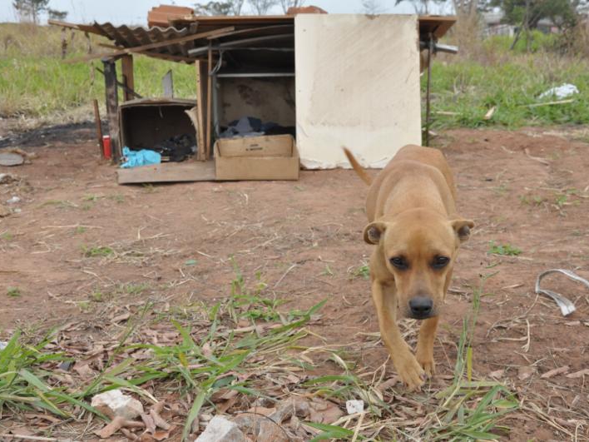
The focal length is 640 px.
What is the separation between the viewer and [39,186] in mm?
8368

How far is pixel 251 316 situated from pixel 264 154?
4.97 meters

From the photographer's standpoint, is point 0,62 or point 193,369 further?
point 0,62

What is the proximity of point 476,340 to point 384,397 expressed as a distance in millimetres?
850

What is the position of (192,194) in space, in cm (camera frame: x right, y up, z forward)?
(-121, 32, 763)

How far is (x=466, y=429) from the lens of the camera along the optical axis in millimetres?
2798

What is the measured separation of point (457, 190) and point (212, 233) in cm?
315

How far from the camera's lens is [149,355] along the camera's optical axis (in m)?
3.43

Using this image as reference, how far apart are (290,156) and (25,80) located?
9429 mm

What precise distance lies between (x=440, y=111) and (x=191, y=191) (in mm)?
6412

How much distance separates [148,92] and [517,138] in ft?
28.9

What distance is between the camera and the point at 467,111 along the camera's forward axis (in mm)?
12148

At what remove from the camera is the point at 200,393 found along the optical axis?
2.97 metres

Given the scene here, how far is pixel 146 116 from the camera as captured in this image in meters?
10.9

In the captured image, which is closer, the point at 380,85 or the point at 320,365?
the point at 320,365

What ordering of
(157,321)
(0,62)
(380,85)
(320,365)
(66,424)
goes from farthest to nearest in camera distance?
(0,62) > (380,85) > (157,321) > (320,365) > (66,424)

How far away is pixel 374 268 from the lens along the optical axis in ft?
11.9

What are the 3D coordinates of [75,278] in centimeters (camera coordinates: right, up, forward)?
(-168, -44, 493)

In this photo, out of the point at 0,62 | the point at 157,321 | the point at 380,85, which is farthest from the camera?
the point at 0,62

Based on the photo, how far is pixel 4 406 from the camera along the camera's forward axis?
2.94m

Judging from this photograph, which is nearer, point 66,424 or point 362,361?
point 66,424

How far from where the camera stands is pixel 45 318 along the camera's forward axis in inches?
162

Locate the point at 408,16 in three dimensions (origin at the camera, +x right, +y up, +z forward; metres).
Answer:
(1.54, 2.75, 8.69)
